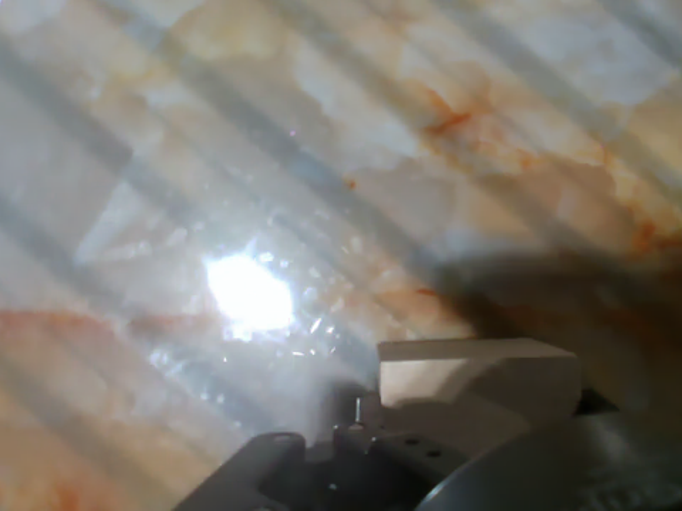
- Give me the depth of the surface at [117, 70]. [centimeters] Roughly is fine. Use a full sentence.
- The distance from the camera to the surface at [117, 70] is 26 centimeters.
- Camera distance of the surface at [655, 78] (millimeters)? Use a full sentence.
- The surface at [655, 78] is at a depth of 262 millimeters.
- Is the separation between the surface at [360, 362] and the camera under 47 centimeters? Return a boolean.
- True
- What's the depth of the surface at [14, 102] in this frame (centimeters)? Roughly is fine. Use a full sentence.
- Measured from the camera, the surface at [14, 102] is 26 centimeters away.
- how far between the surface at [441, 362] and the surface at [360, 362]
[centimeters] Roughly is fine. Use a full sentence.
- From the surface at [441, 362] to the surface at [360, 362] it is 8 centimeters.
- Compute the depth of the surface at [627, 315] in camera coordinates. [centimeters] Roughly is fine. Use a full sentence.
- The estimated depth of the surface at [627, 315] from the camera is 26 centimeters.
